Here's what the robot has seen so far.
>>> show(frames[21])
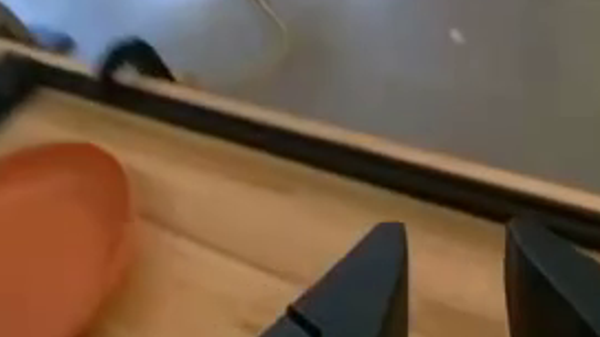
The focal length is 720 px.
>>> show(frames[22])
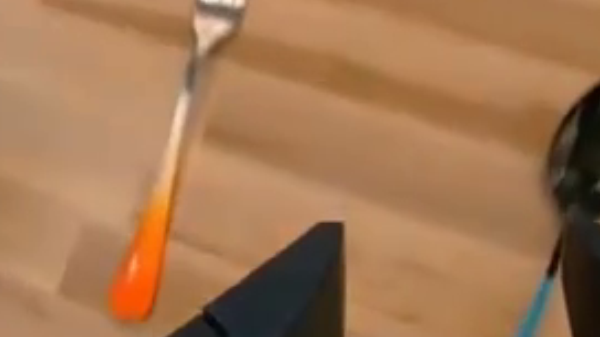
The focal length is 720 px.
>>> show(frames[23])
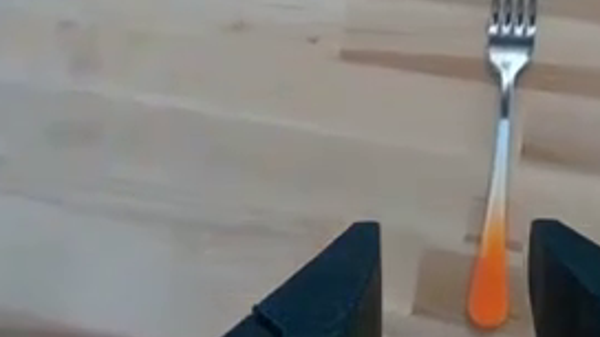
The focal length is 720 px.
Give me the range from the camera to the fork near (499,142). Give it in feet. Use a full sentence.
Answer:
The range from the camera to the fork near (499,142) is 1.3 feet.
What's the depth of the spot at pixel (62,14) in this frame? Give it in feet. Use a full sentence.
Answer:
From the viewpoint of this photo, the spot at pixel (62,14) is 1.6 feet away.
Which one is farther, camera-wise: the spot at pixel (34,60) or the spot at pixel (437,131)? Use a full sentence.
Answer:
Between the spot at pixel (34,60) and the spot at pixel (437,131), the one lying at greater depth is the spot at pixel (34,60).
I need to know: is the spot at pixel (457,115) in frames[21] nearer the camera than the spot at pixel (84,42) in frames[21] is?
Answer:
yes
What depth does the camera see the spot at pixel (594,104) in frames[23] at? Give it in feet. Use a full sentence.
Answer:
The depth of the spot at pixel (594,104) in frames[23] is 1.2 feet.
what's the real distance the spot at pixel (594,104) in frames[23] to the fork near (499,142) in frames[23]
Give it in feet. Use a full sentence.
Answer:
The 3D distance between the spot at pixel (594,104) in frames[23] and the fork near (499,142) in frames[23] comes to 0.2 feet.
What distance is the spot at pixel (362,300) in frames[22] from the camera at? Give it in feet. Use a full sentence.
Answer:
The spot at pixel (362,300) in frames[22] appears at a camera distance of 1.1 feet.
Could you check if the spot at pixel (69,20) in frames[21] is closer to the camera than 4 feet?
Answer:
no
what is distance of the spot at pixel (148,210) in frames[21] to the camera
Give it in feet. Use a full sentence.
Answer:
The distance between the camera and the spot at pixel (148,210) in frames[21] comes out to 2.1 feet.
